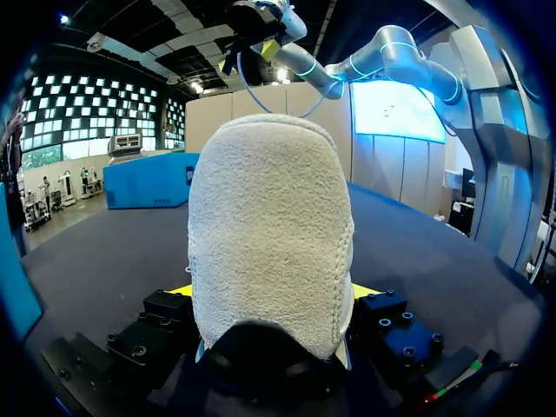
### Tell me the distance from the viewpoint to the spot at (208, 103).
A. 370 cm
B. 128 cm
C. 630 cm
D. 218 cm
D

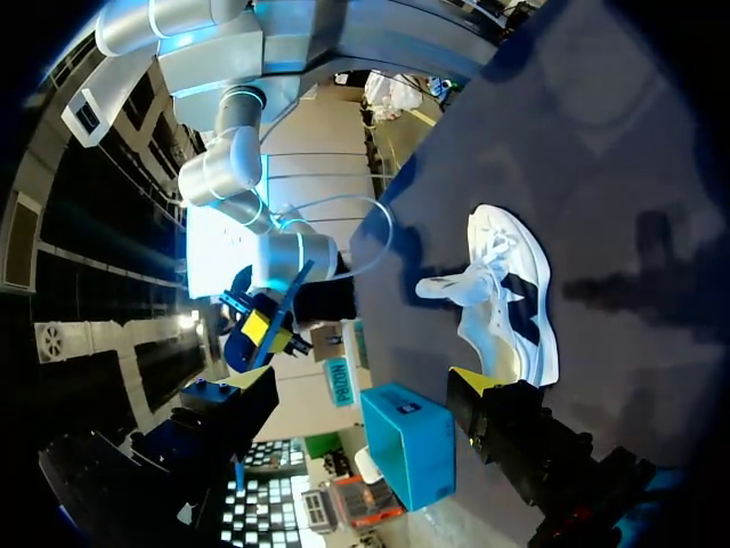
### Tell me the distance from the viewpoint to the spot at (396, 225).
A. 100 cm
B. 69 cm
B

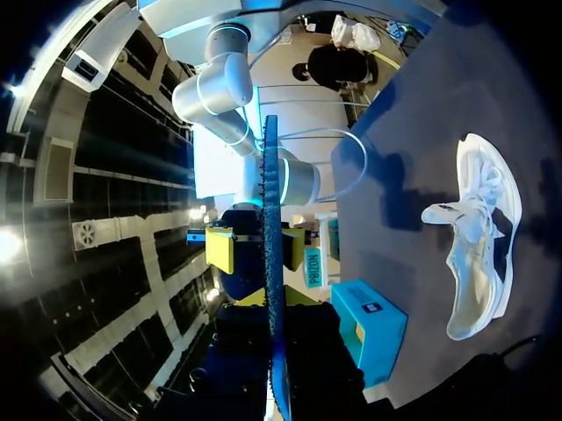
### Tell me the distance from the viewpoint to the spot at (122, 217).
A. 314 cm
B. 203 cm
A

